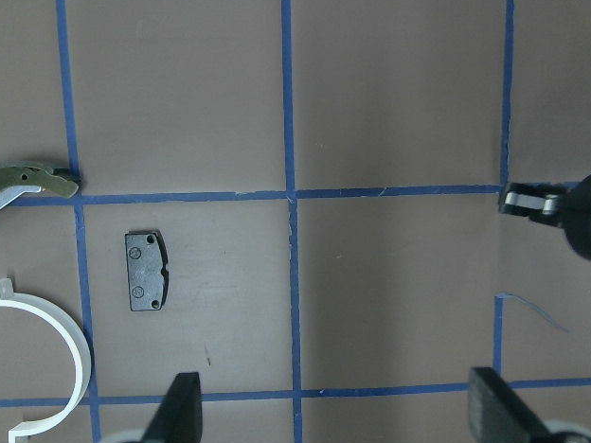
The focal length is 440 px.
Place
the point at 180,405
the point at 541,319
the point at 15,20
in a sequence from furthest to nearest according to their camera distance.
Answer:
the point at 541,319 > the point at 15,20 > the point at 180,405

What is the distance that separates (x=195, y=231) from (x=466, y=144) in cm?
32.2

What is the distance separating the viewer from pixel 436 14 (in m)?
0.473

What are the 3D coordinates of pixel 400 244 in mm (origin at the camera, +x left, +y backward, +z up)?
(-121, -506, -27)

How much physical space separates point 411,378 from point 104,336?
0.367 metres

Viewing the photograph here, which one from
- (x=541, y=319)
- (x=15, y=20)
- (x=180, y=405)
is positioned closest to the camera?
(x=180, y=405)

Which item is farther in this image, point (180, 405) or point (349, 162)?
point (349, 162)

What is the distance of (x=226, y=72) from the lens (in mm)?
477

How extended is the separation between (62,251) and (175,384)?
42.9 centimetres

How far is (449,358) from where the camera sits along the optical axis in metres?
0.525

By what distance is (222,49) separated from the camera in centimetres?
47.4

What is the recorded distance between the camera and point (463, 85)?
0.484 meters

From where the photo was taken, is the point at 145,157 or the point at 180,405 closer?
the point at 180,405

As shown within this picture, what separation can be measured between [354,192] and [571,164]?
0.251 meters

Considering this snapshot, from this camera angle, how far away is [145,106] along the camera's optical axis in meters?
0.480

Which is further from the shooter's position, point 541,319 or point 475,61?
point 541,319

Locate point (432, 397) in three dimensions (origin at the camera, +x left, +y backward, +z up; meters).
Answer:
(-0.166, -0.532, -0.214)

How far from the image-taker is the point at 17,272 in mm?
501

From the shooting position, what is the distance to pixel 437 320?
0.519m

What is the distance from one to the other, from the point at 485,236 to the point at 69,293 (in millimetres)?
485

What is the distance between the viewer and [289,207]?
49.8cm

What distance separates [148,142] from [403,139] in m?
0.285

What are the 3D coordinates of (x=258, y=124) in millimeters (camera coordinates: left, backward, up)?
(41, -485, 108)
